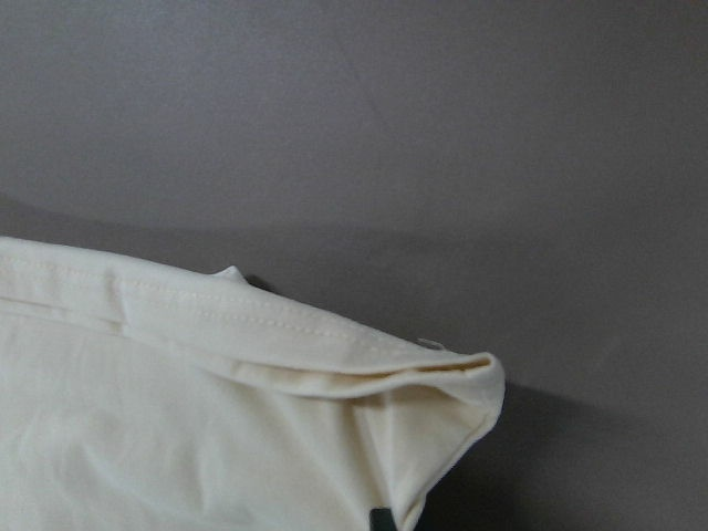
<question>What's the depth of the spot at column 594, row 284 in this frame?</question>
<answer>7.1 in</answer>
<question>What's the depth of the spot at column 347, row 492 in this frame?</question>
<answer>6.7 in</answer>
<question>What's the depth of the spot at column 357, row 56 in this frame?</question>
<answer>7.6 in</answer>
<question>What's the depth of the spot at column 531, row 516 in this frame?</question>
<answer>7.6 in</answer>
<question>What's the depth of the spot at column 159, row 77 in this frame?</question>
<answer>8.4 in</answer>
